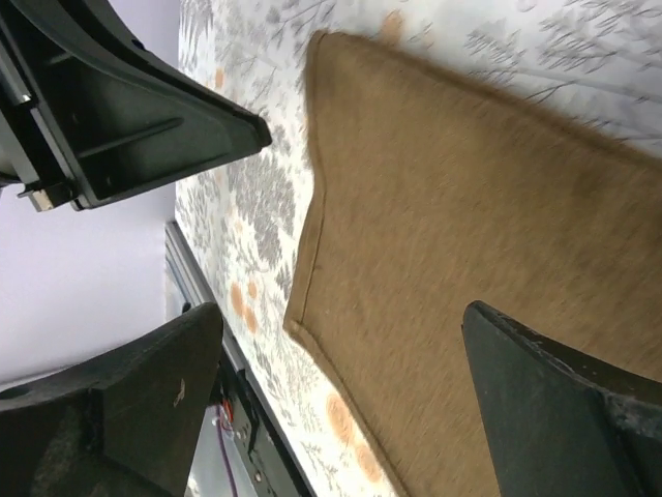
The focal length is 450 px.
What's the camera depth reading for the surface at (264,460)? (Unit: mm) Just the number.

514

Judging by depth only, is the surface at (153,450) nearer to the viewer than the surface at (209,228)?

Yes

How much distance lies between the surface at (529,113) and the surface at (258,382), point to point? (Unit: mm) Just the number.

432

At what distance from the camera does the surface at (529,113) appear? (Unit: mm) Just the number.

178

